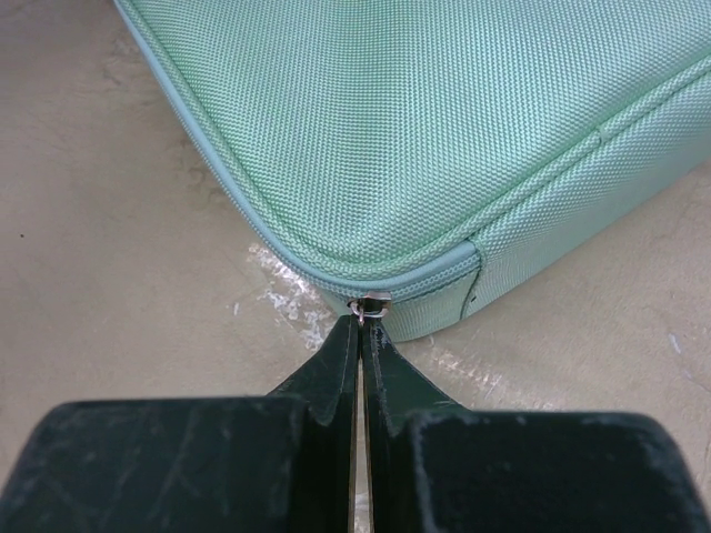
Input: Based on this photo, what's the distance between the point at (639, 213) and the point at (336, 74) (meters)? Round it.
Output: 0.17
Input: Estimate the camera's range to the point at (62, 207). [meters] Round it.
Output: 0.26
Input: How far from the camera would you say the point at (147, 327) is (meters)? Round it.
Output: 0.23
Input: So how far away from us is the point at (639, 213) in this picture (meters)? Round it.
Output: 0.22
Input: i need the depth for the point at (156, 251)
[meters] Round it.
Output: 0.25
